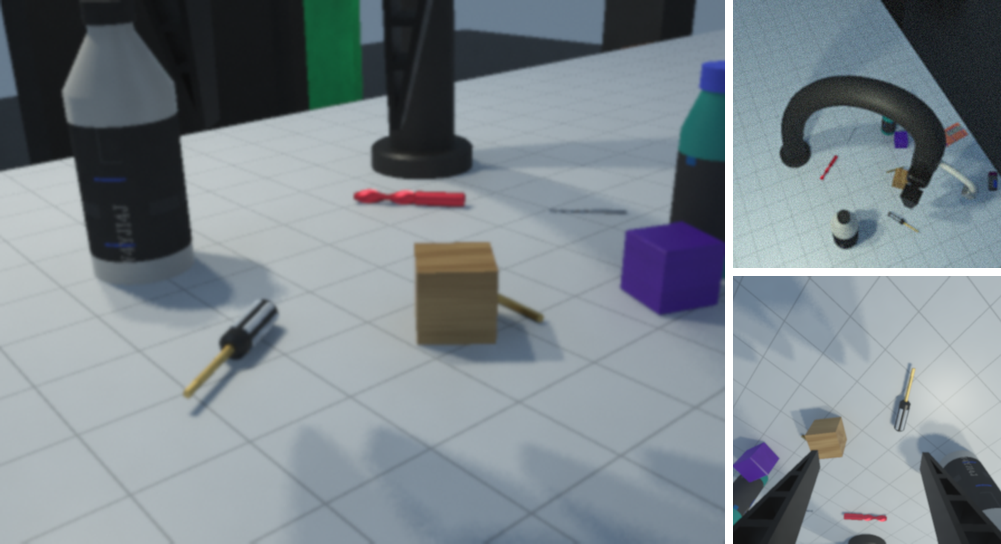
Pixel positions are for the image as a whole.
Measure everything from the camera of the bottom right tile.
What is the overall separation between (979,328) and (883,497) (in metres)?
0.310

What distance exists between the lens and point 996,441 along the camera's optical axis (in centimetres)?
27.7

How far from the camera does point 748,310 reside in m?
0.217

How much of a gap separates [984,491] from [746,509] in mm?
333

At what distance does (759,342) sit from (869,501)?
1.041 feet

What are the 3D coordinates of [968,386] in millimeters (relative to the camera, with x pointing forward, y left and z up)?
(241, -136, 31)

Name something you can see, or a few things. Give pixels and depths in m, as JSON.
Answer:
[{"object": "screwdriver", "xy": [903, 408], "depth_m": 0.244}, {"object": "cube", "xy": [827, 437], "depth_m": 0.241}, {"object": "bottle", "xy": [985, 494], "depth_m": 0.216}]

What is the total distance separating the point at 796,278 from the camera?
200 millimetres

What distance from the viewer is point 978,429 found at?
27.0 cm

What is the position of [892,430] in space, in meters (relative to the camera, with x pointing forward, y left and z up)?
(0.279, -0.040, -0.031)

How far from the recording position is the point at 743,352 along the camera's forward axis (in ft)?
0.785

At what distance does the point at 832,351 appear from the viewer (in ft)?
0.761

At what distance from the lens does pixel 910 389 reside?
248 millimetres

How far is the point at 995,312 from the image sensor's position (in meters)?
0.201
